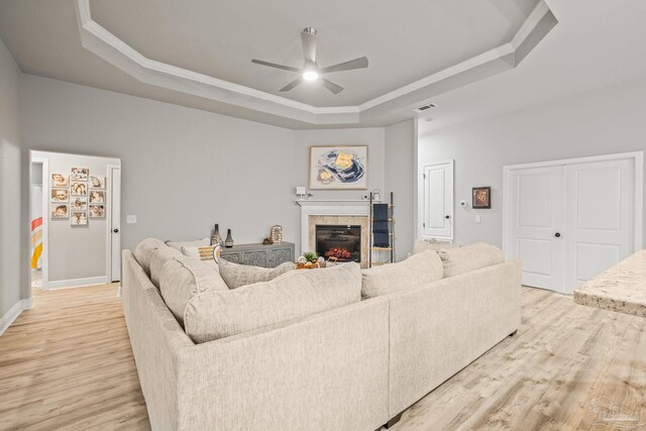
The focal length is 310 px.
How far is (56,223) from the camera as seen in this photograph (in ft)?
15.0

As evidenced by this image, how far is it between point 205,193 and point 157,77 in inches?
68.6

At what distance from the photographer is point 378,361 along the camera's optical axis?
1.56 metres

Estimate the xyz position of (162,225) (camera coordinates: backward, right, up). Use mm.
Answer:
(-4602, -2359, -148)

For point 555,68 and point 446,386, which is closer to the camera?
point 446,386

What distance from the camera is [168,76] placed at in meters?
4.04

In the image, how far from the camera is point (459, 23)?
3.05 meters

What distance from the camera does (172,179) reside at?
4695 mm

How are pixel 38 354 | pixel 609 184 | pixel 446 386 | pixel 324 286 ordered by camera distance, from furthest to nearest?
pixel 609 184, pixel 38 354, pixel 446 386, pixel 324 286

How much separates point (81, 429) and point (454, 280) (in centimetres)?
229

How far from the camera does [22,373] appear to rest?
2.19 m

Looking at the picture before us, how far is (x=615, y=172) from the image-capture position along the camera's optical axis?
13.1 ft

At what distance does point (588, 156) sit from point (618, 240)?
113 centimetres

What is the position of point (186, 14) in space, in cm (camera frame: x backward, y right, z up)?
(-294, -128, 188)

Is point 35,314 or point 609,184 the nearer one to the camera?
point 35,314

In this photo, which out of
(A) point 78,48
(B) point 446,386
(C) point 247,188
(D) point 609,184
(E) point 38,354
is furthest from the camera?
(C) point 247,188

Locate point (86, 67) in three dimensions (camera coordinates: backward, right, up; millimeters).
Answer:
(-3463, -2610, 1636)

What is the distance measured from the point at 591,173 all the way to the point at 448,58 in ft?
8.20

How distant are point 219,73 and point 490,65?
3.37 meters

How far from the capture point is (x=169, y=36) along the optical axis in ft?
10.9

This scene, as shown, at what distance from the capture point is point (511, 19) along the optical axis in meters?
2.95

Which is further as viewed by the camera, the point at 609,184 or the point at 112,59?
the point at 609,184

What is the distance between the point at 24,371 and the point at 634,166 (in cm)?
637
